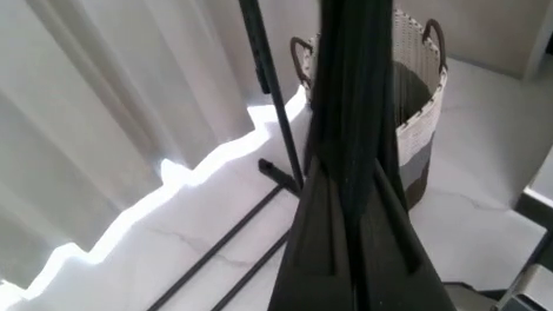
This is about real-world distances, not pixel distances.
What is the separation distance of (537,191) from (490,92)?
548 millimetres

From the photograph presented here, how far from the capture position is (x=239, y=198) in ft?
4.177

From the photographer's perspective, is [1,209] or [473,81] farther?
[473,81]

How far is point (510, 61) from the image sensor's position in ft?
4.585

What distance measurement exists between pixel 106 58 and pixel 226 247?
0.618 m

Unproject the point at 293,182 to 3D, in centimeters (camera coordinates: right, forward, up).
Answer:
(6.0, 125.3, -8.9)

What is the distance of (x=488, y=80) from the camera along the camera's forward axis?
4.669 feet

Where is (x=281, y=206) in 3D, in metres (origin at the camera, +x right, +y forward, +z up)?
(0.021, 1.227, -0.167)

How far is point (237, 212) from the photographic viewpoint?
123.9cm

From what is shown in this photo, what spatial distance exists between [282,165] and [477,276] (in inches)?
27.27

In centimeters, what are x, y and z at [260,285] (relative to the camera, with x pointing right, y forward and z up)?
(-4.2, 106.5, -36.6)

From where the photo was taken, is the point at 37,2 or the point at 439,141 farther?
the point at 439,141

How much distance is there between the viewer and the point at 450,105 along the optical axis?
1.369m

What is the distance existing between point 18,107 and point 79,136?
0.540ft

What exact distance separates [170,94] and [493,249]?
1038mm

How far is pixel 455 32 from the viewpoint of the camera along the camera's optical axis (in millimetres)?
1492

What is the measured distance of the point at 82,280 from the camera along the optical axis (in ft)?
3.853

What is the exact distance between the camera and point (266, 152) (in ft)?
4.544

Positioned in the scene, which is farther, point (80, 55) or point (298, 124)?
point (298, 124)

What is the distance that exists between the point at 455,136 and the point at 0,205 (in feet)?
4.484

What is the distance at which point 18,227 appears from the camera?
1.106m
